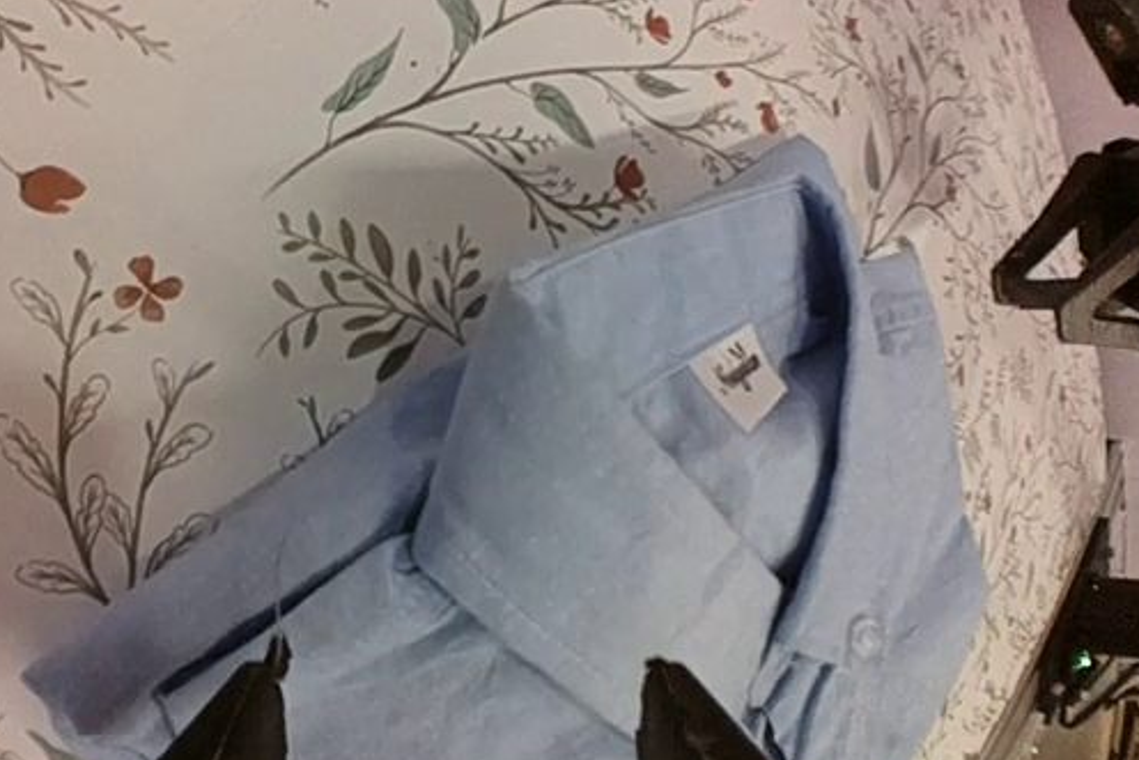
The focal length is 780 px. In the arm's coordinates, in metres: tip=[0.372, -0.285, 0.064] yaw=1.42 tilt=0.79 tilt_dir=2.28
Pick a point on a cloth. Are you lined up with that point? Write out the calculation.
Cloth: pixel (549, 517)
Going straight down, the gripper lands at: (316, 613)
Offset right in the image ≈ 0.034 m
Offset up in the image ≈ 0.018 m
Image right, in the arm's axes = (cos(yaw), sin(yaw)) = (cos(1.42), sin(1.42)) = (0.150, 0.989)
Image up, in the arm's axes = (-sin(yaw), cos(yaw)) = (-0.989, 0.150)
Move = offset right * image right + offset up * image up = 0.034 * (0.150, 0.989) + 0.018 * (-0.989, 0.150) = (-0.013, 0.036) m
Goal = tip + move = (0.372, -0.285) + (-0.013, 0.036) = (0.359, -0.249) m
Length of the move = sqrt((-0.013)^2 + 0.036^2) = 0.038 m
Lined up (within 0.02 m)? 0.038 >= 0.02, so no
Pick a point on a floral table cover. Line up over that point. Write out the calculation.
Floral table cover: pixel (168, 88)
Going straight down, the gripper lands at: (316, 613)
Offset right in the image ≈ -0.028 m
Offset up in the image ≈ 0.099 m
Image right, in the arm's axes = (cos(yaw), sin(yaw)) = (cos(1.42), sin(1.42)) = (0.150, 0.989)
Image up, in the arm's axes = (-sin(yaw), cos(yaw)) = (-0.989, 0.150)
Move = offset right * image right + offset up * image up = -0.028 * (0.150, 0.989) + 0.099 * (-0.989, 0.150) = (-0.102, -0.013) m
Goal = tip + move = (0.372, -0.285) + (-0.102, -0.013) = (0.270, -0.298) m
Length of the move = sqrt((-0.102)^2 + (-0.013)^2) = 0.103 m
Already lined up (within 0.02 m)? 0.103 >= 0.02, so no
